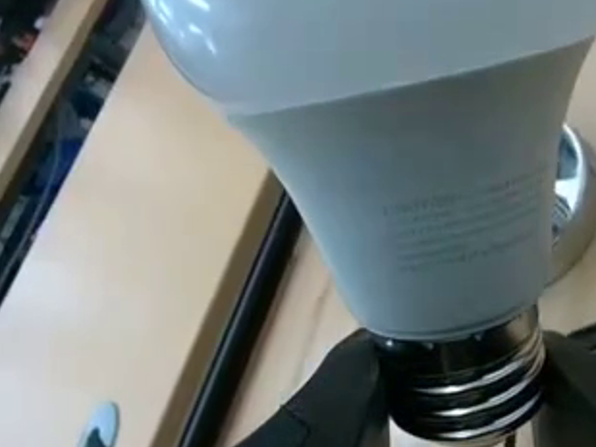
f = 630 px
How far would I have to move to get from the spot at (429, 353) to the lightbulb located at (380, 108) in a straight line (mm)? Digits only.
36
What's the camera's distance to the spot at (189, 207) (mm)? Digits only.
655
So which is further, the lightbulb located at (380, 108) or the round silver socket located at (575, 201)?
round silver socket
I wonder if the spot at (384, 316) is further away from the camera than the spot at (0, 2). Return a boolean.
False
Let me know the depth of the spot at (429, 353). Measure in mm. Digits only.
81
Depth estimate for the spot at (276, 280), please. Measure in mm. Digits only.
468
